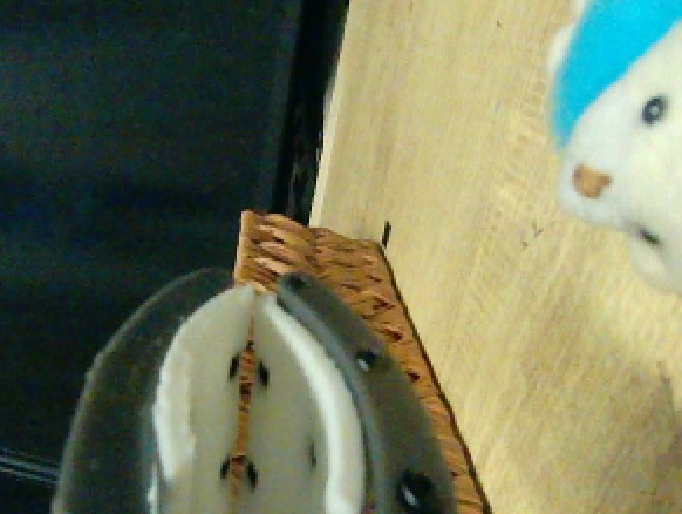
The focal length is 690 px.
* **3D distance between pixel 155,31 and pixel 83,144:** 129 millimetres
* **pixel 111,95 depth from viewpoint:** 627 millimetres
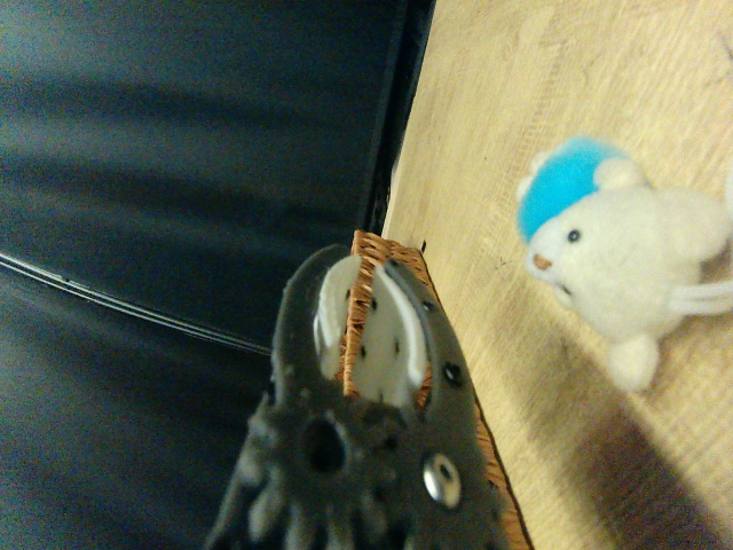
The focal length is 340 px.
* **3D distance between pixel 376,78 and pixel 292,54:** 158 millimetres
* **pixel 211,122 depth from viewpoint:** 630 millimetres
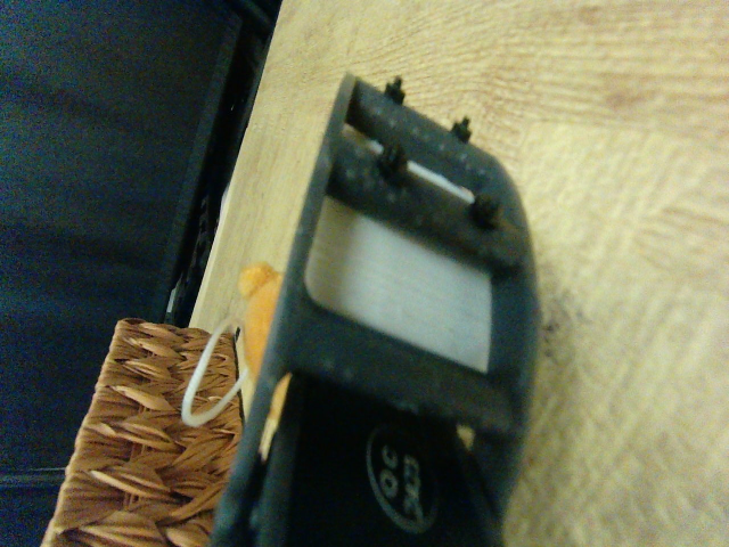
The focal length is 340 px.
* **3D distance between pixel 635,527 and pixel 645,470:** 8 millimetres
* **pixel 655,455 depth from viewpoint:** 45 millimetres
